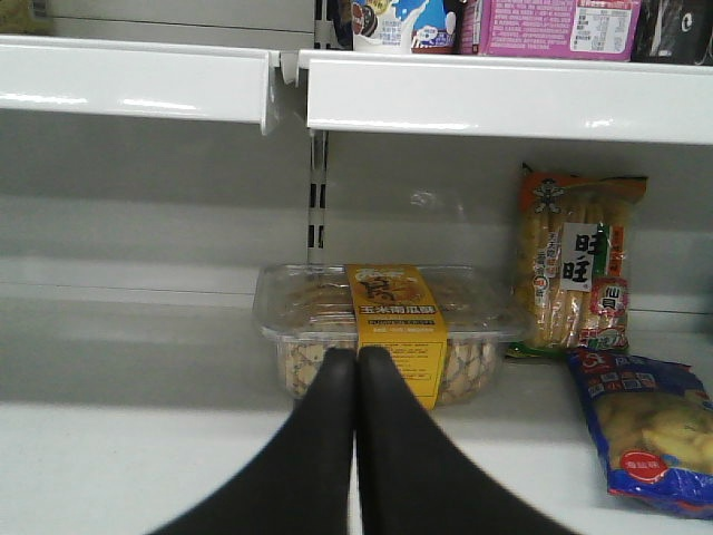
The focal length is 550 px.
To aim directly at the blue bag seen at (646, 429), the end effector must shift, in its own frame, down.
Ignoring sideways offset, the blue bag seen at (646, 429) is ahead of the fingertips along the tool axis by 25 centimetres.
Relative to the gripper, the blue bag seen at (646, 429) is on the right.
